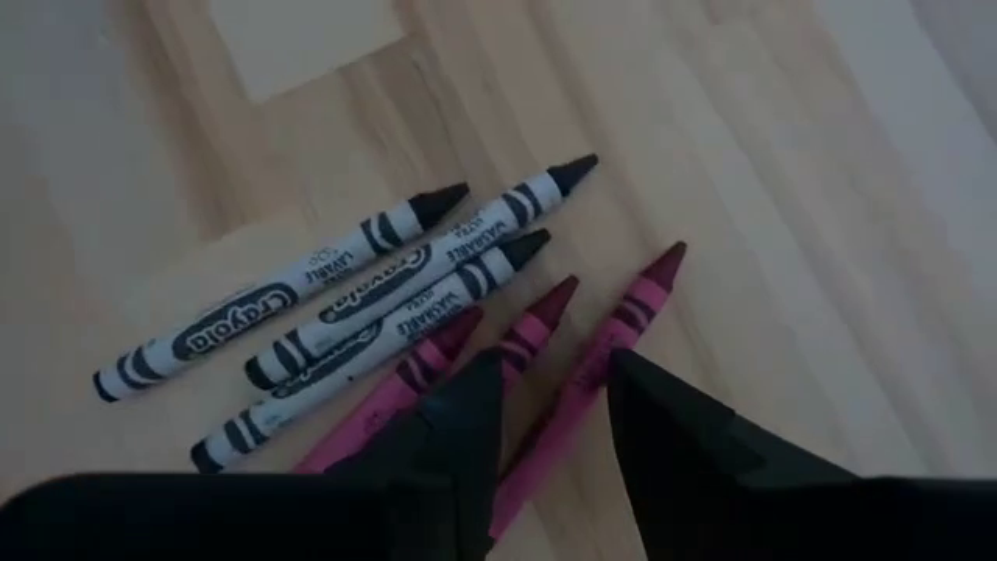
axial distance tip to the magenta crayon located at (x=642, y=303) ... 0.8 centimeters
up-down alignment to the magenta crayon located at (x=642, y=303), tool frame ... 1.2 centimeters up
